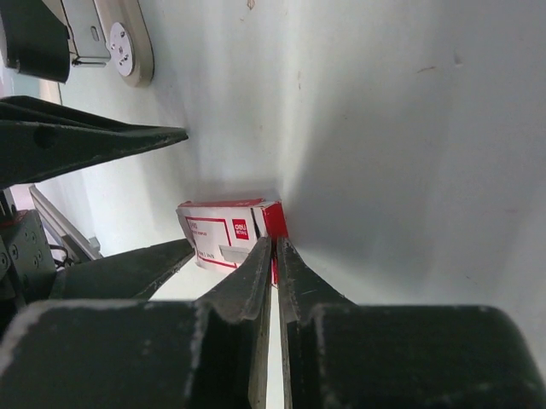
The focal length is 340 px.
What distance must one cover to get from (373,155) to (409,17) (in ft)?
0.128

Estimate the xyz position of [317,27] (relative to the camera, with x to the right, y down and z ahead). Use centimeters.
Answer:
(1.3, -5.8, 10.7)

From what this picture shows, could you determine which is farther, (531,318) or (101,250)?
(101,250)

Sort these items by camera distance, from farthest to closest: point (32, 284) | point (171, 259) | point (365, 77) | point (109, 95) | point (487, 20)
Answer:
point (109, 95) > point (171, 259) > point (32, 284) > point (365, 77) > point (487, 20)

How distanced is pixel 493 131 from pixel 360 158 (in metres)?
0.039

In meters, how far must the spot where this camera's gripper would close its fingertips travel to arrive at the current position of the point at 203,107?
0.076

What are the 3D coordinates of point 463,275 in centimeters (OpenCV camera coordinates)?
(5.5, 2.0, 9.7)

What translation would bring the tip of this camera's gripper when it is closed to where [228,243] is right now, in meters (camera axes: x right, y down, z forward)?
(-0.023, 0.001, 0.016)

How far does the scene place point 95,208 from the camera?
36.1cm

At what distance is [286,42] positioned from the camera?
0.117 metres

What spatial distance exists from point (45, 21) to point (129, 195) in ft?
0.469

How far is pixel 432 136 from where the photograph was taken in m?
0.092

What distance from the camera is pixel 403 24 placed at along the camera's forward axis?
88mm

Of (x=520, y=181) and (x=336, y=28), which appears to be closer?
(x=520, y=181)

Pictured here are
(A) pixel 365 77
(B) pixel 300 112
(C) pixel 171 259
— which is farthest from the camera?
(C) pixel 171 259

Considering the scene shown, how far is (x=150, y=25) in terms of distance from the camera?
176mm

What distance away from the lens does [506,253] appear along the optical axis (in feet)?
0.286

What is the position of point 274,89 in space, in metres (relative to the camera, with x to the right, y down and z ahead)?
(-0.001, -0.045, 0.128)

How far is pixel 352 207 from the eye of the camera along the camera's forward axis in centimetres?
11.8

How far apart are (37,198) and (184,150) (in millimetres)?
564

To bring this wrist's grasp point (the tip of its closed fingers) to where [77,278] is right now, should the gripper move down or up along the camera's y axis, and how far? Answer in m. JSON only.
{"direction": "down", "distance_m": 0.021}

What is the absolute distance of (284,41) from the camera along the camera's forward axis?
11.8 centimetres

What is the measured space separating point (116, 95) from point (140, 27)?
7.0 centimetres

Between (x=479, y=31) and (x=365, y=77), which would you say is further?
(x=365, y=77)

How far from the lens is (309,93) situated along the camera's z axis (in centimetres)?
11.7

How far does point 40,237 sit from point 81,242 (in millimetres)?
306

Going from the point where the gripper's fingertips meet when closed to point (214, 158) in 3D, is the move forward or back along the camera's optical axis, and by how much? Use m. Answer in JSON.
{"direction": "forward", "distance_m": 0.020}
